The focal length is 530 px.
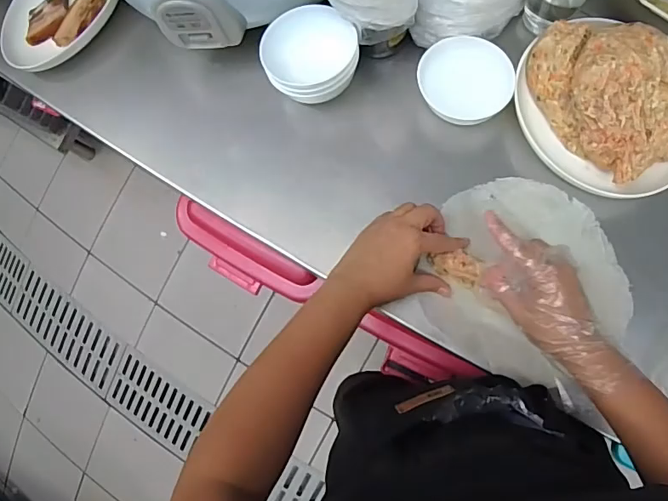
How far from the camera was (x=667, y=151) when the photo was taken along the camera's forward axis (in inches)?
19.44

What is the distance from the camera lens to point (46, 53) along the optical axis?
2.172 ft

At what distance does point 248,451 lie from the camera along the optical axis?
1.156ft

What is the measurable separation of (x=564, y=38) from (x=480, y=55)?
96 mm

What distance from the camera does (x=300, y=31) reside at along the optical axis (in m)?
0.542

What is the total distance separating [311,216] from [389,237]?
0.135 metres

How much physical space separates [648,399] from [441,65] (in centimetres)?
40.0

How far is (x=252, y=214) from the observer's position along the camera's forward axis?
60.7 centimetres

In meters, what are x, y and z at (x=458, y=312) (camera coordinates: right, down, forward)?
(0.131, 0.065, 0.541)

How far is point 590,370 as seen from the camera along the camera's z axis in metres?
0.399

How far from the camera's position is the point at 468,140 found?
1.929 ft

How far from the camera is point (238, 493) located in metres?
0.343

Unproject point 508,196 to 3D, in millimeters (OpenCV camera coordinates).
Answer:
(190, -61, 552)

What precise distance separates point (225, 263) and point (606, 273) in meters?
0.590

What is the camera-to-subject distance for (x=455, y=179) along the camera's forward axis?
0.599 m

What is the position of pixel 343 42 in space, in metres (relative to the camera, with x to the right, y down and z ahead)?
(0.002, -0.225, 0.541)
